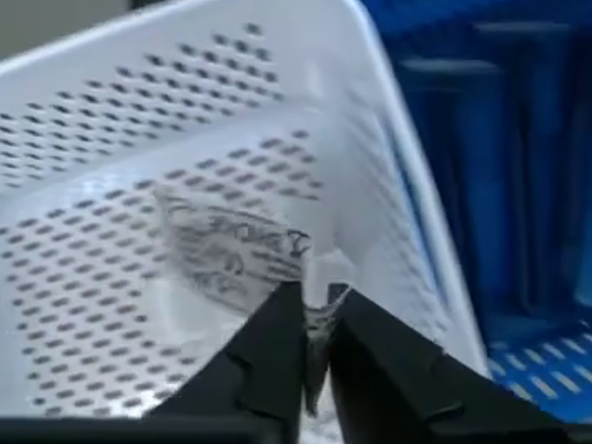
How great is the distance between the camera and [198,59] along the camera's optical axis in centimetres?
17.3

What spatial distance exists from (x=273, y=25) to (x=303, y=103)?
5.9cm

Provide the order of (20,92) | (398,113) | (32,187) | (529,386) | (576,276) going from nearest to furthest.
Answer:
(398,113) → (20,92) → (529,386) → (576,276) → (32,187)

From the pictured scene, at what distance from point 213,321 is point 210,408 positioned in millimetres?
165

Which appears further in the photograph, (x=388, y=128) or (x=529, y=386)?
(x=529, y=386)

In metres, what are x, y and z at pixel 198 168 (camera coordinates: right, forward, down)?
(-0.042, 0.228, -0.023)

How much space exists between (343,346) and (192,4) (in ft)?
0.346

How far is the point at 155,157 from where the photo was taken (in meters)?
0.228

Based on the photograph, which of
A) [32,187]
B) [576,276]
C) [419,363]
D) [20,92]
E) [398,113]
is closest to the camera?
[419,363]

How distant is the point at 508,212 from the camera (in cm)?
21.3

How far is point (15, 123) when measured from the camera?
179 mm

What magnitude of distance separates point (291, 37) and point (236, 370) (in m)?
0.130

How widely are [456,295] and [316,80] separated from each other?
0.103 metres

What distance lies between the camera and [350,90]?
0.172 m

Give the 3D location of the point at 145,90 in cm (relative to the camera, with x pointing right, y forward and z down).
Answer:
(-5.2, 18.3, -4.5)

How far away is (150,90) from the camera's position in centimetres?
18.4

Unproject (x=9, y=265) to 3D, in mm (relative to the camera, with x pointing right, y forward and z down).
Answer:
(-129, 234, 19)

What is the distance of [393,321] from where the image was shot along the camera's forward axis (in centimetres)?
8.7

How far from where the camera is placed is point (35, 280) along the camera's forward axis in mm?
231

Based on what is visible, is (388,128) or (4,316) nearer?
(388,128)

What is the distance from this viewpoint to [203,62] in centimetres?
17.6

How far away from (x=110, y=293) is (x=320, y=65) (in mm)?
129
